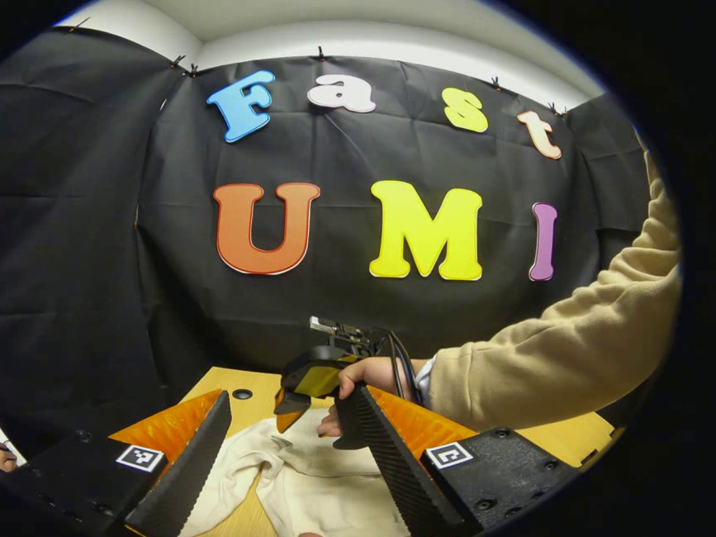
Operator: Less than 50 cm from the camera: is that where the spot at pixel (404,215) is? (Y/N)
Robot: N.
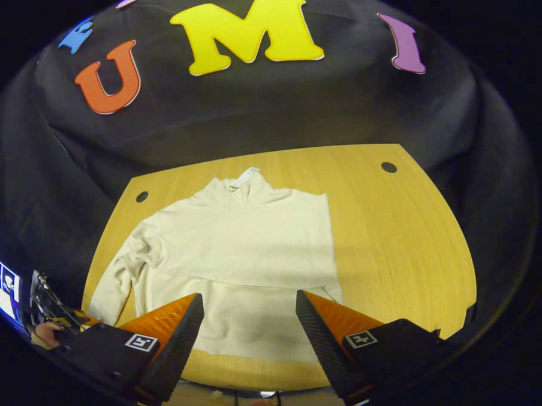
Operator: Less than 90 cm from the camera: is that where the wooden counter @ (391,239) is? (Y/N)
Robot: Y.
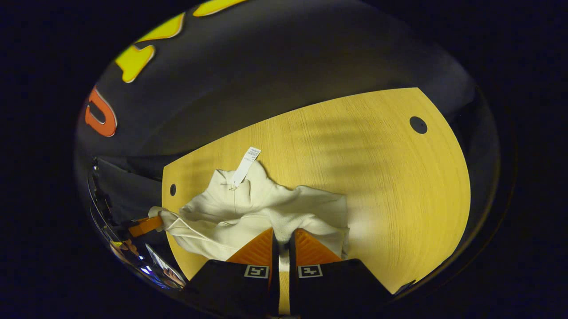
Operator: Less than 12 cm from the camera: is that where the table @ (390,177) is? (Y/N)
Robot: N.
